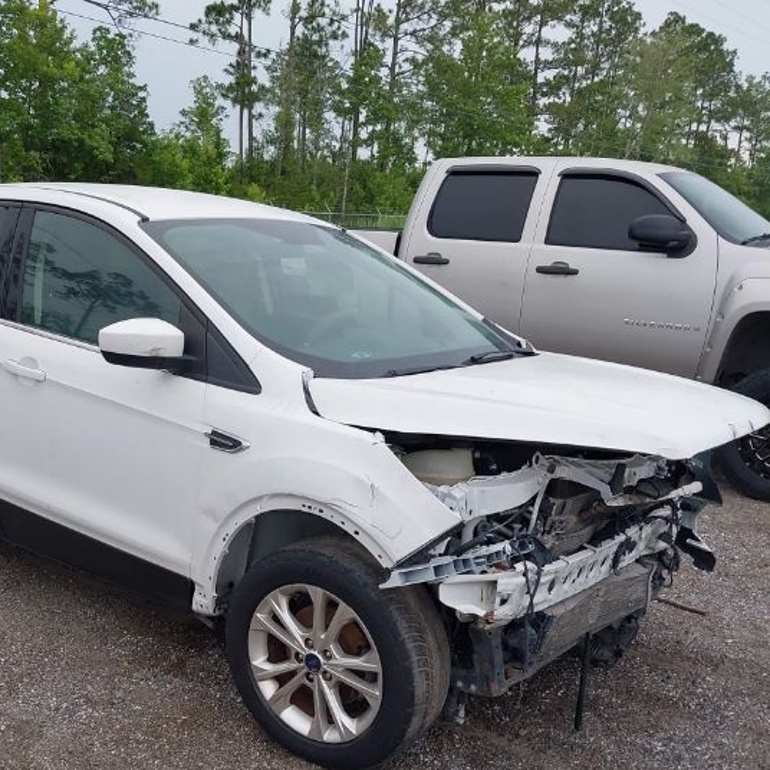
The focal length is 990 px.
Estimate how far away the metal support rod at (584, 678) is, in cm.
335.5
